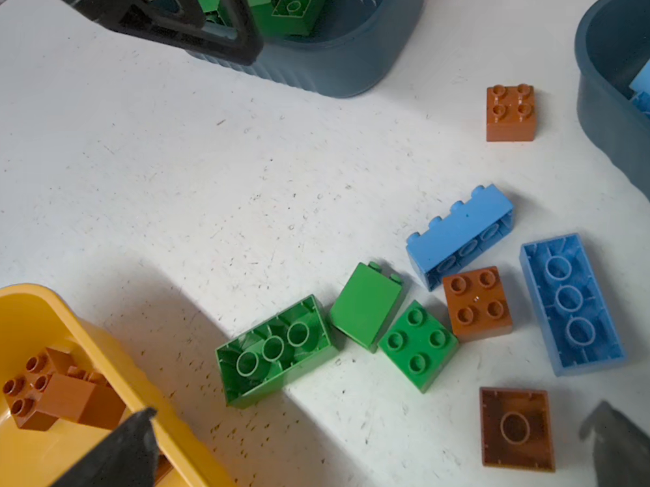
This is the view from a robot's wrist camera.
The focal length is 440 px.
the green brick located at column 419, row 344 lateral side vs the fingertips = right
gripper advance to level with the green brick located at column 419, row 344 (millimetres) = 112
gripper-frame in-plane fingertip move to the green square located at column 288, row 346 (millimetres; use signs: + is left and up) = [+48, -108]
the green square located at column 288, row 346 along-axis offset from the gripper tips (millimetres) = 126
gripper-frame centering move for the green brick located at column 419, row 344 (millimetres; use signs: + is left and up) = [-25, -93]
